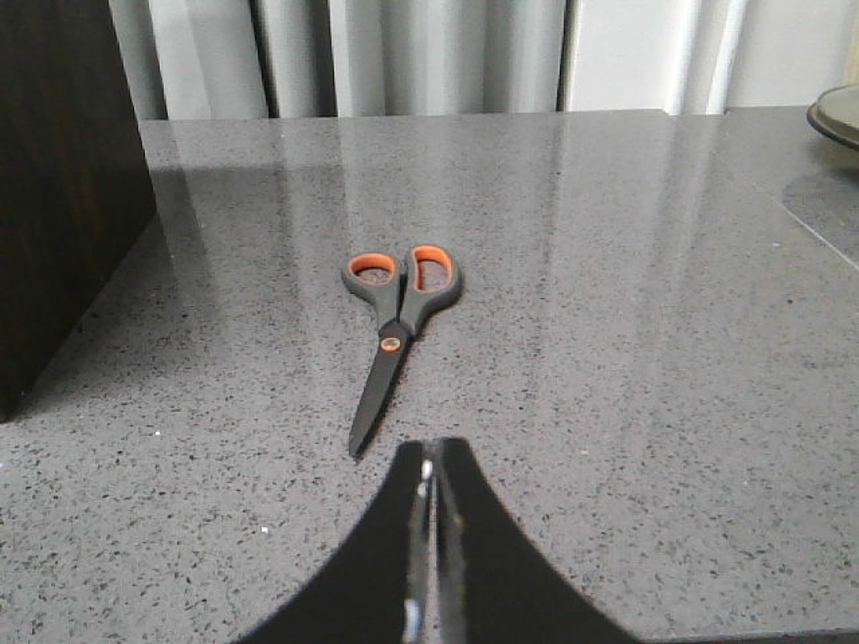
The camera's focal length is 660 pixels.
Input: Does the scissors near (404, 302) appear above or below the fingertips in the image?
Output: Above.
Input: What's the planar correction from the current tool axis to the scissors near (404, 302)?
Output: 15 millimeters left / 66 millimeters down.
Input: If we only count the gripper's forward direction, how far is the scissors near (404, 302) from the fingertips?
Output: 276 millimeters.
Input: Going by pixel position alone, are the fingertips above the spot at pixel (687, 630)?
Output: Yes.
